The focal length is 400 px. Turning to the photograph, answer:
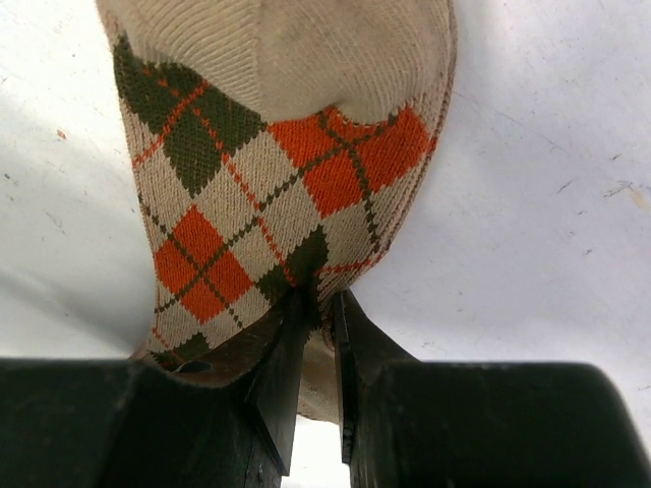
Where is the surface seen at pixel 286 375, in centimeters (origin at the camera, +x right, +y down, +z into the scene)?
(-1.1, 3.1, 9.4)

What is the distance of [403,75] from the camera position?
84mm

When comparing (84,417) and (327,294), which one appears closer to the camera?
(84,417)

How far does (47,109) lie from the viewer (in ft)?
0.365

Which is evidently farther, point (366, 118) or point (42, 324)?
point (42, 324)

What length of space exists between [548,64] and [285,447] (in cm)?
10.8

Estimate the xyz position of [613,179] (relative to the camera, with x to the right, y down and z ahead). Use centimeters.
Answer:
(7.6, -1.7, 10.7)

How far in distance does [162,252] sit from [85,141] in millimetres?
41

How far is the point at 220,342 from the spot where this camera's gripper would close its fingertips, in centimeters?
4.8

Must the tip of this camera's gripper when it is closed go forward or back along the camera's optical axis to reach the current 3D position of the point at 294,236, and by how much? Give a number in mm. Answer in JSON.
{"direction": "back", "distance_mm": 29}

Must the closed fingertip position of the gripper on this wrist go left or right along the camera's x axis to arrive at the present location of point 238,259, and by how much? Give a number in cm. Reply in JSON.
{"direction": "left", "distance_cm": 2.6}

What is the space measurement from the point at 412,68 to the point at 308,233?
2.14 inches

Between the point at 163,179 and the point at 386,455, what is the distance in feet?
0.357

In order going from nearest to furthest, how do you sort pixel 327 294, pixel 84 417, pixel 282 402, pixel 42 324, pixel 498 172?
pixel 84 417, pixel 282 402, pixel 498 172, pixel 327 294, pixel 42 324

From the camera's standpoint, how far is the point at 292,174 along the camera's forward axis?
10.9 centimetres

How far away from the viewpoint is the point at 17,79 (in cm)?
10.6

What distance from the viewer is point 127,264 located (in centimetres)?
15.3

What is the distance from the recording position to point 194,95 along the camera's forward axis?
0.100 m

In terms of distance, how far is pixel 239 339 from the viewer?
9.2 centimetres

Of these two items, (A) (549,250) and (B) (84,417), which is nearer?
(B) (84,417)

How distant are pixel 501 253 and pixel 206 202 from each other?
0.309 ft

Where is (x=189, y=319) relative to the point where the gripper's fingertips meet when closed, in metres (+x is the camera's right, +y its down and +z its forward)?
(-0.051, 0.012, 0.007)

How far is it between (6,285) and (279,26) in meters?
0.172

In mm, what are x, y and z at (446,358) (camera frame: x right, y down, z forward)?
(48, 50, 171)

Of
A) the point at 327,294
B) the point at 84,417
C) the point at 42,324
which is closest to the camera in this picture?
the point at 84,417

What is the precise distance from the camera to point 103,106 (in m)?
0.109

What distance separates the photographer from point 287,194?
0.113 meters
